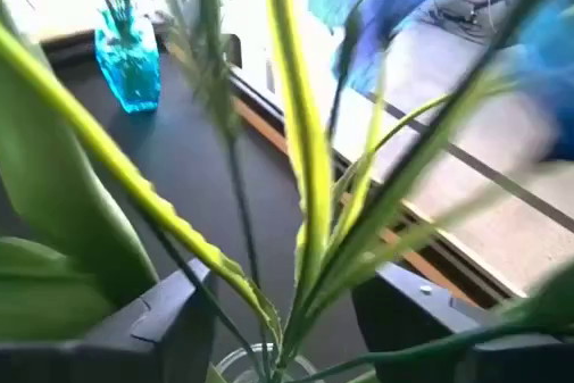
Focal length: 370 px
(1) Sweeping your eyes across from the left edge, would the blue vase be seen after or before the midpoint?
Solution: Before.
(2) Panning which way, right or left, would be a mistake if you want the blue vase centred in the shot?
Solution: Right.
